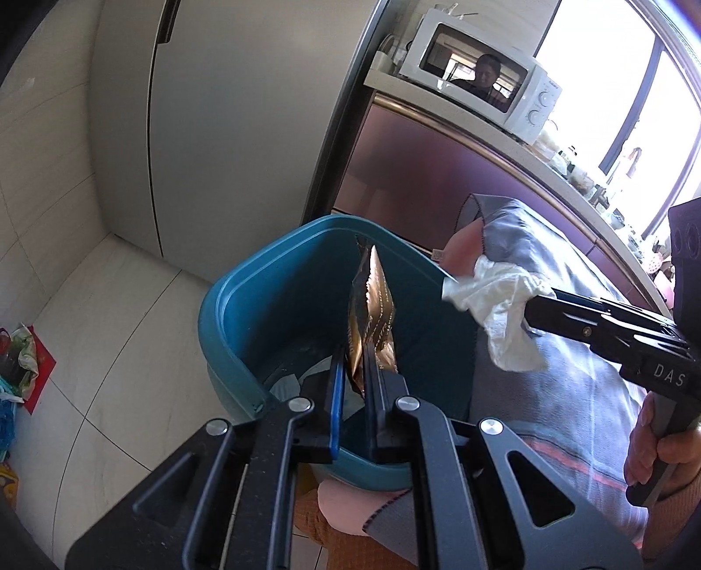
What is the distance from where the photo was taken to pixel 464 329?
0.788 feet

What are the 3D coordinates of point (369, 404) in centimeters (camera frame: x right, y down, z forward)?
(0.5, 3.9, 8.1)

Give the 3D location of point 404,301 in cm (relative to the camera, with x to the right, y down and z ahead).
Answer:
(5.2, 1.8, 27.6)

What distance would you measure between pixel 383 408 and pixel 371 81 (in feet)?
1.902

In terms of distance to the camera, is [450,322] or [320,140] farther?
[320,140]

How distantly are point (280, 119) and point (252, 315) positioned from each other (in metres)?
0.428

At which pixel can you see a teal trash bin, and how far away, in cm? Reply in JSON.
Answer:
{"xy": [228, 316], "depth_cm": 17.2}

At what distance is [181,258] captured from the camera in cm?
80.9

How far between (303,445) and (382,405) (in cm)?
2.8

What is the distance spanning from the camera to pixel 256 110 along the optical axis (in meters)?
0.442

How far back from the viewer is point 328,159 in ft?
1.956

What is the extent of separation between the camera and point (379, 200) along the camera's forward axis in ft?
2.101

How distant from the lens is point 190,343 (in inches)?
29.54

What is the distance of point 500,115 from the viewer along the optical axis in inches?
22.08

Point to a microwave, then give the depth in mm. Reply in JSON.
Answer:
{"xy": [482, 75], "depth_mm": 506}

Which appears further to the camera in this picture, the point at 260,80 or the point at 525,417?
the point at 260,80

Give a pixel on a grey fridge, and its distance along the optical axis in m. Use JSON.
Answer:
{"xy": [219, 110], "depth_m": 0.445}

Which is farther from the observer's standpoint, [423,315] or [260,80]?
[260,80]

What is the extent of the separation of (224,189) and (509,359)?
67.6 cm

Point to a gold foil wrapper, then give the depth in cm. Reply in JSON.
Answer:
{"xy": [373, 307], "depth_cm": 12.7}

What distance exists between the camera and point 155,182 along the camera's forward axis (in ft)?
1.979
